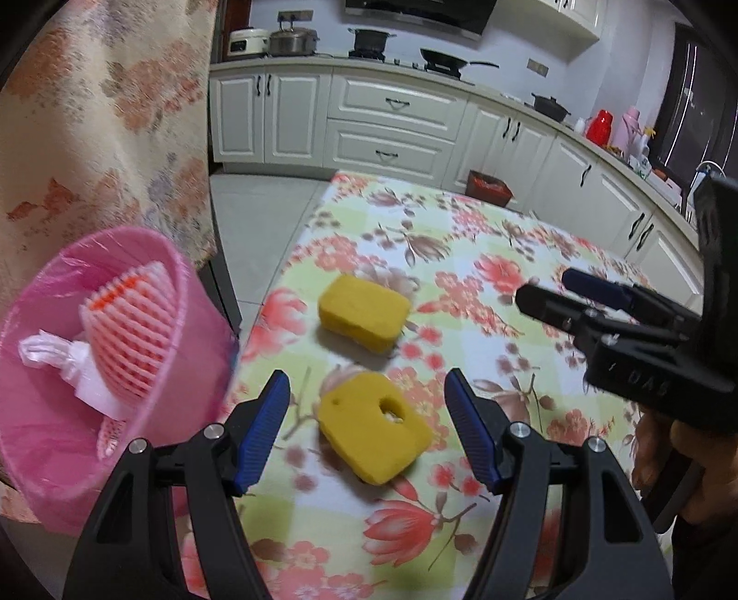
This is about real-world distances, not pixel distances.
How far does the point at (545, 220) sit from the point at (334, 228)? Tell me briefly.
Roughly 1.555 m in a straight line.

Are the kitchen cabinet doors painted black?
No, they are white.

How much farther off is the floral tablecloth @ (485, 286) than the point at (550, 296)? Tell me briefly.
Roughly 0.178 m.

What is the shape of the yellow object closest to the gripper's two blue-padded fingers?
It is a roughly polygonal block with rounded corners and a hole in it.

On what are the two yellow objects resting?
The two yellow objects are resting on a table covered with a floral tablecloth.

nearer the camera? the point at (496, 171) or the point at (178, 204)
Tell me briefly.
The point at (178, 204), it seems.

